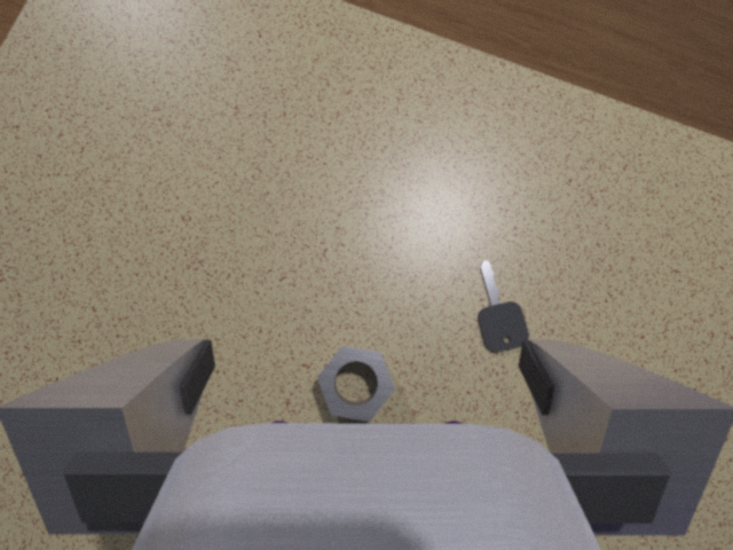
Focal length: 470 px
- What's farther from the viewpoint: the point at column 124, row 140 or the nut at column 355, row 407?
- The point at column 124, row 140
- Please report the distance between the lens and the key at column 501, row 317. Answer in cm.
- About 28.6 cm
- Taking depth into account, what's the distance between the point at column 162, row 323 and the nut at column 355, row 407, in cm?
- About 12.9 cm
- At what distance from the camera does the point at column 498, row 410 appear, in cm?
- About 28.1 cm
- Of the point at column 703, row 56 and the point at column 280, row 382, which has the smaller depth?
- The point at column 280, row 382
